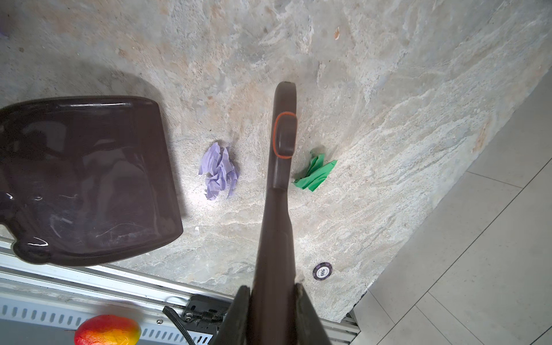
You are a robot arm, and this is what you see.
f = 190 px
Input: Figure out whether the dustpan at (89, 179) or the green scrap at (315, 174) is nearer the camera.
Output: the dustpan
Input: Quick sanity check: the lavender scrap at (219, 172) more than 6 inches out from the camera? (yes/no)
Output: yes
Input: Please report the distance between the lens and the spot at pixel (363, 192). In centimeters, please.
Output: roughly 32.8 centimeters
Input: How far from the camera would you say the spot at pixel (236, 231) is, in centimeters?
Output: roughly 30.8 centimeters
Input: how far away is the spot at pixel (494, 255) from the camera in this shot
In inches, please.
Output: roughly 13.3 inches
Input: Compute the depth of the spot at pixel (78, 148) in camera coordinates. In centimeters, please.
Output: roughly 19.6 centimeters
